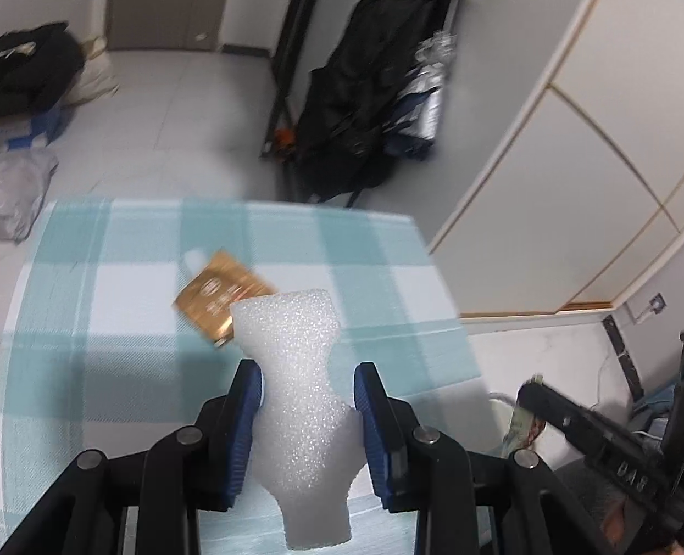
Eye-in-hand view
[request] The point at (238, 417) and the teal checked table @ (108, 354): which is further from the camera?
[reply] The teal checked table @ (108, 354).
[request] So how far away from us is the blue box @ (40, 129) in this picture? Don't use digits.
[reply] Seventy-six centimetres.
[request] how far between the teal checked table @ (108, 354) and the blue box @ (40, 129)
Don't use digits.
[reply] One hundred twenty-two centimetres.
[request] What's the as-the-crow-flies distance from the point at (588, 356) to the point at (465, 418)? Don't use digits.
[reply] One hundred thirty-nine centimetres.
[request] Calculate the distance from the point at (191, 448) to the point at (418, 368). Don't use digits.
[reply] Twenty-six centimetres.
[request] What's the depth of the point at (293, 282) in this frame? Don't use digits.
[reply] Thirty-one centimetres.
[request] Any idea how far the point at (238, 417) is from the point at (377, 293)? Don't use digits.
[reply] Twenty-seven centimetres.
